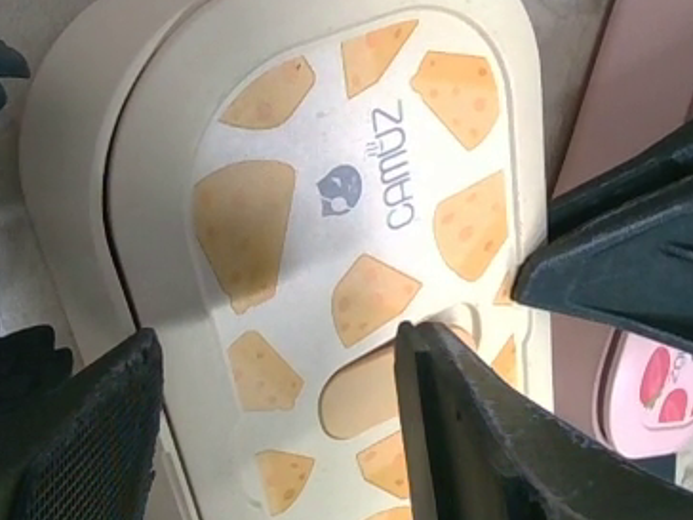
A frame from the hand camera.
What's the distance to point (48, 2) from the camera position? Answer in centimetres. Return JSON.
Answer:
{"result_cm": 16.2}
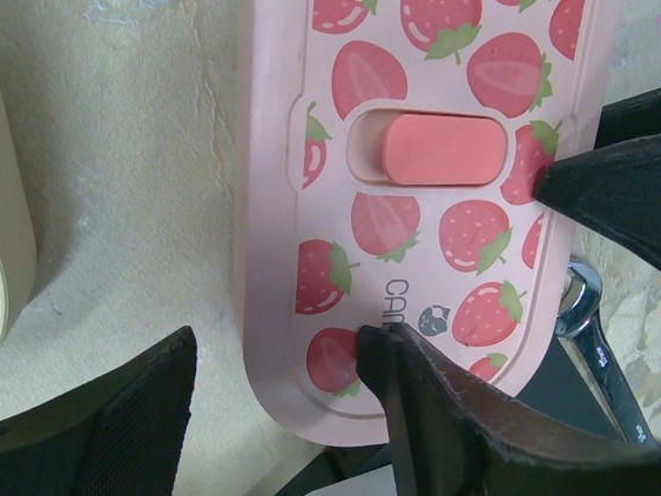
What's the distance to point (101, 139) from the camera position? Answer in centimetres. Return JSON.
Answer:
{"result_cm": 15.8}
